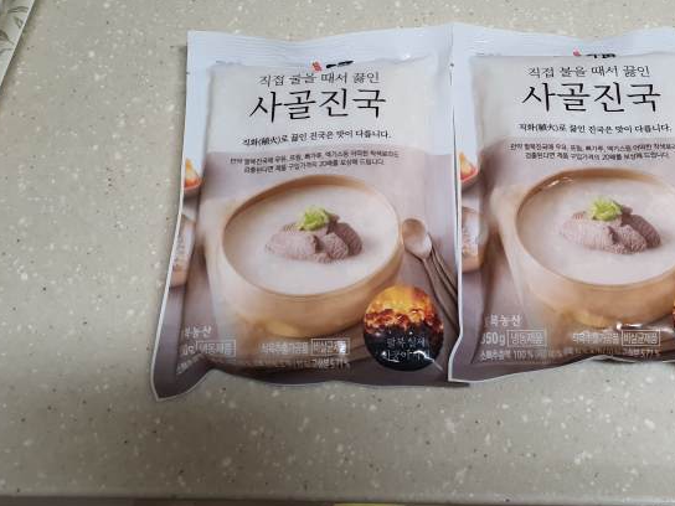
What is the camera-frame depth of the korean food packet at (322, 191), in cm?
43.0
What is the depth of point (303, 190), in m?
0.416
